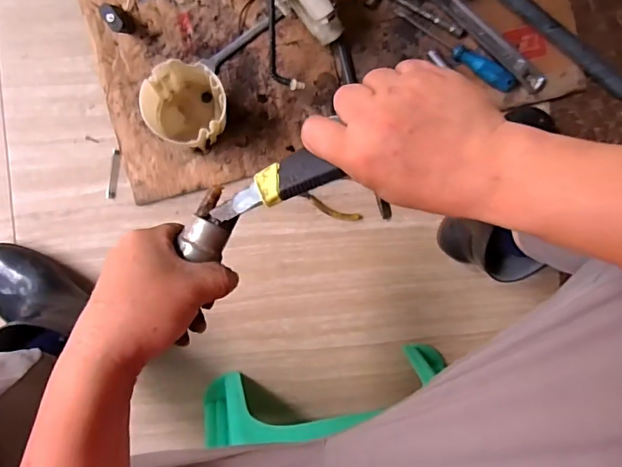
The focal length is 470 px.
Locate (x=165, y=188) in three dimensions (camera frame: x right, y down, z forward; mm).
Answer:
(-209, -64, 653)

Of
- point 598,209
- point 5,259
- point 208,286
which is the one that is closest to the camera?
point 598,209

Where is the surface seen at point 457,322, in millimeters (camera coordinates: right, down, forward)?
(221, 134, 757)

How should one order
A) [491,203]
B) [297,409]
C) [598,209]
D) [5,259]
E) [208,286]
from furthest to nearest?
[297,409] > [5,259] > [208,286] > [491,203] > [598,209]

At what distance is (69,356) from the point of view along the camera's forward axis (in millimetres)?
272

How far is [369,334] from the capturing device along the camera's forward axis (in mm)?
742

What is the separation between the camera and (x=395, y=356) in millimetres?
753

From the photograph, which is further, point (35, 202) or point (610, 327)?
point (35, 202)

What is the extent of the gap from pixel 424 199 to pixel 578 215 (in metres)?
0.08

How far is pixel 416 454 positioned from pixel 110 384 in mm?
203

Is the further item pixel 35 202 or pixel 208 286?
pixel 35 202

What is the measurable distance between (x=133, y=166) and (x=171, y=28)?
0.20 meters

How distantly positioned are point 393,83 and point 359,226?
42.9 centimetres

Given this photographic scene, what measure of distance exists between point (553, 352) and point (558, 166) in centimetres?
13.4

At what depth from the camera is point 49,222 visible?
64.9 centimetres

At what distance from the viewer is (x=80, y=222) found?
2.146 ft

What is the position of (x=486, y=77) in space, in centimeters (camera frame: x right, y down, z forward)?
(25.4, -22.9, 69.3)

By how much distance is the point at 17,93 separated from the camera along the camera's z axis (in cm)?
62.6

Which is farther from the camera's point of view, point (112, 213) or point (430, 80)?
point (112, 213)

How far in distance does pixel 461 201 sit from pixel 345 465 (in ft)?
0.64

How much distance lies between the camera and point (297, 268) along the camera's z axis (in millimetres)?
706

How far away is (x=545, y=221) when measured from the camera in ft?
0.88

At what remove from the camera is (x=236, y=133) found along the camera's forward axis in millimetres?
674
